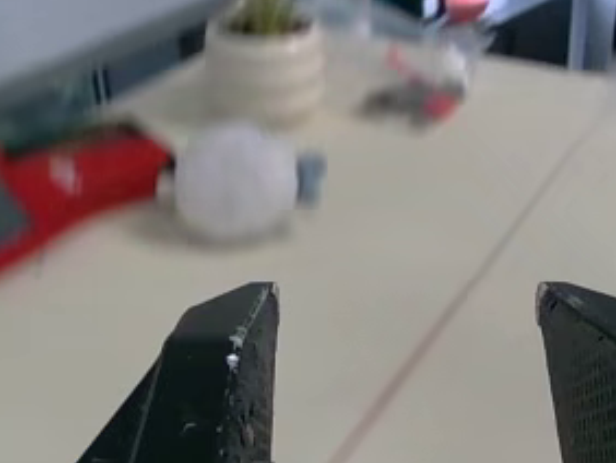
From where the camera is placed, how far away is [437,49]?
0.74 meters

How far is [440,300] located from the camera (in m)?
0.49

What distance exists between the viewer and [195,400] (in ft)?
0.23

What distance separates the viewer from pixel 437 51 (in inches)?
29.38

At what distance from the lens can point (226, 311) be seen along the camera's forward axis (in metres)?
0.09

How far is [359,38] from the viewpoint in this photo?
75.8cm

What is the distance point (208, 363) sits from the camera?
0.08 metres

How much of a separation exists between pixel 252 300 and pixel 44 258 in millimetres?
465

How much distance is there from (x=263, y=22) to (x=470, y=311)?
1.022ft

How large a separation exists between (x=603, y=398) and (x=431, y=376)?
360mm

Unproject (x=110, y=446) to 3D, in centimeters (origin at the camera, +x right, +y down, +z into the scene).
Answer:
(-1.6, 1.8, 7.1)

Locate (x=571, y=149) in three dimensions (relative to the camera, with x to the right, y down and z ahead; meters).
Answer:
(0.202, -0.063, 0.655)

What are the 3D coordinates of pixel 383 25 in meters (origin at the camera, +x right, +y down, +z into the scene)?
(0.068, -0.184, 0.767)

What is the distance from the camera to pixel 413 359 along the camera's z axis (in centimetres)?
44.6

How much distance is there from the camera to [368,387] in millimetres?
427
